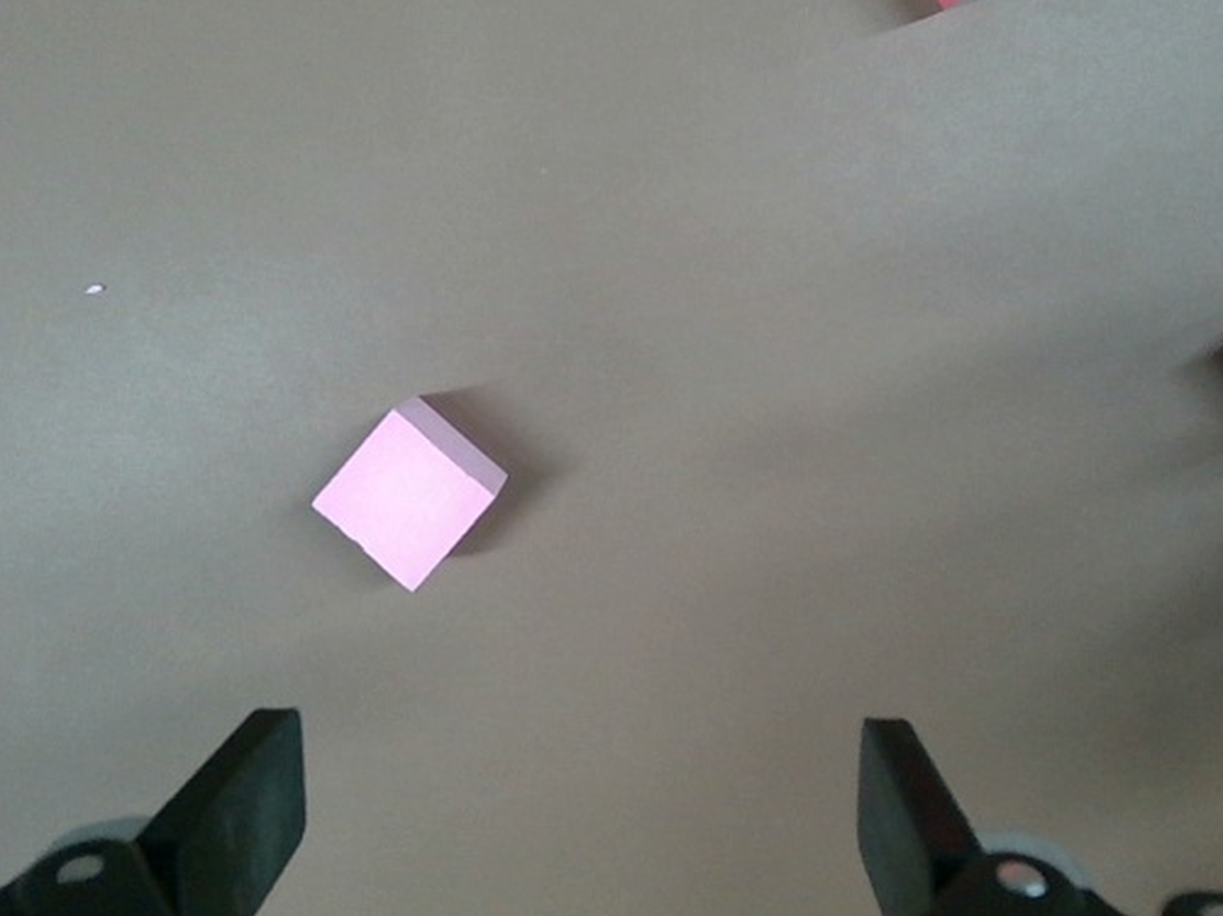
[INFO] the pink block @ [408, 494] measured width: 6.1 cm
